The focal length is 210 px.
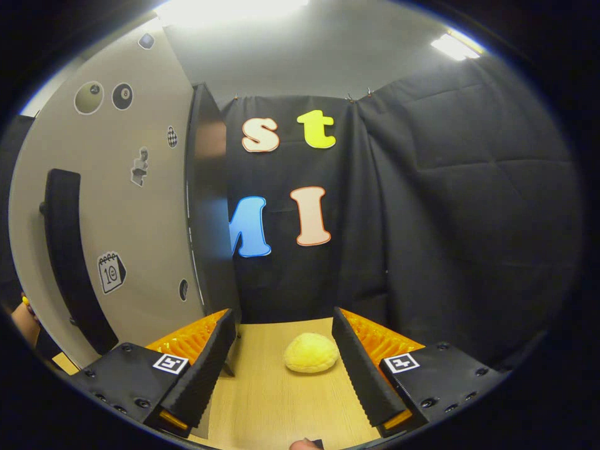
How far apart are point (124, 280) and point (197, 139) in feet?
1.11

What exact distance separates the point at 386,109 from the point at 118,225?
3.711ft

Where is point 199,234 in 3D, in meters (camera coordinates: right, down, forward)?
(-0.199, 0.020, 0.360)

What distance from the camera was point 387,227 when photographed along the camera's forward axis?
2.811 ft

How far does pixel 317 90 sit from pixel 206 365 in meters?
1.38

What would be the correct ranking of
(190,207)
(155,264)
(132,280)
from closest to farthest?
(132,280)
(155,264)
(190,207)

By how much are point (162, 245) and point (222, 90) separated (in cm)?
117.0

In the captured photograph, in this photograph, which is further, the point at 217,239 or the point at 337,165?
the point at 337,165

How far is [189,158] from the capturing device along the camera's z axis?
32.7 centimetres

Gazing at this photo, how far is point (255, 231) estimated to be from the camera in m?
0.80

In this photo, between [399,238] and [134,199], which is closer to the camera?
[134,199]

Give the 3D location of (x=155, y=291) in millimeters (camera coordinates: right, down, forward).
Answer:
(-193, 102, 204)

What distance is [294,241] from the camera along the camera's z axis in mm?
845

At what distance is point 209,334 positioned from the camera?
9.8 centimetres

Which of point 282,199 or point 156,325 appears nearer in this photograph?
point 156,325

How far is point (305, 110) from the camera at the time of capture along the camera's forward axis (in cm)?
93.3

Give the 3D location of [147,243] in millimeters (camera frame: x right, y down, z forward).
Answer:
(-200, 26, 205)

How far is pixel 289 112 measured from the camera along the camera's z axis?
91.7 cm

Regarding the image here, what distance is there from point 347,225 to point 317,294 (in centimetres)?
38.0

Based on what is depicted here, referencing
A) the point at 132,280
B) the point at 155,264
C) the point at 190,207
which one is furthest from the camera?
the point at 190,207

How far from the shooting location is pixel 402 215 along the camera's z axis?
797 millimetres

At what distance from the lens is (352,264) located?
869 mm

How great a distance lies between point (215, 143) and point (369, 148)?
0.75 metres
